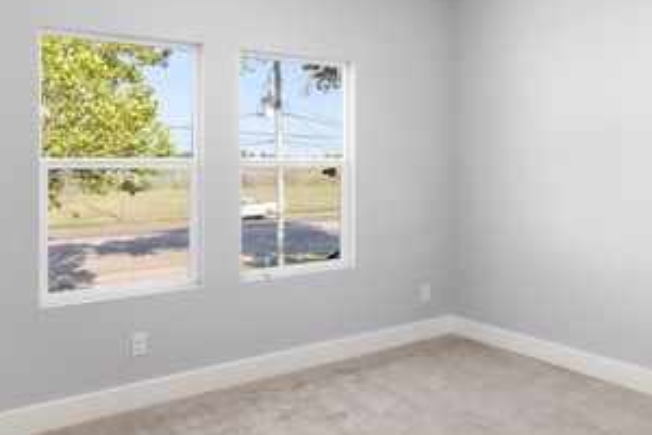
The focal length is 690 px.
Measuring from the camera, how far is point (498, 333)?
16.2 feet

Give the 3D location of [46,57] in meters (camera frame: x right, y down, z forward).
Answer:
(-1.45, -0.86, 3.79)

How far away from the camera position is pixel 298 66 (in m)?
4.65

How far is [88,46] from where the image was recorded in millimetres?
3908

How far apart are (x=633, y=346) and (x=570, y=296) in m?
0.53

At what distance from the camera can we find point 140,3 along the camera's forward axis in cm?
391

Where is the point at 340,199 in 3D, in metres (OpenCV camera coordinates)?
(0.12, -0.14, 4.91)

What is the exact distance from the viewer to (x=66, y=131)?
3.89m

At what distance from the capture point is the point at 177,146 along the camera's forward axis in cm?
420

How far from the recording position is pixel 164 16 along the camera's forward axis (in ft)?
13.1

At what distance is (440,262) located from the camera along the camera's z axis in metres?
5.28

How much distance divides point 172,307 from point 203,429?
0.77m

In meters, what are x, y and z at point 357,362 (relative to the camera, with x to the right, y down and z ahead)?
(0.24, 0.96, 4.74)

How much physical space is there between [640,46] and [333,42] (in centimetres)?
199

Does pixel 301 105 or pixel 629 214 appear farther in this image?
pixel 301 105

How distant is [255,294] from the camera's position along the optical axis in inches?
176

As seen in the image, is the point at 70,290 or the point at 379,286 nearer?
the point at 70,290

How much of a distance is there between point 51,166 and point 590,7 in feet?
10.7

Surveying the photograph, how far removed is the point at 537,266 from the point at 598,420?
1.29 metres

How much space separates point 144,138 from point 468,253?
8.19 ft

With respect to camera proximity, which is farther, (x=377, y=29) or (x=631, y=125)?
(x=377, y=29)
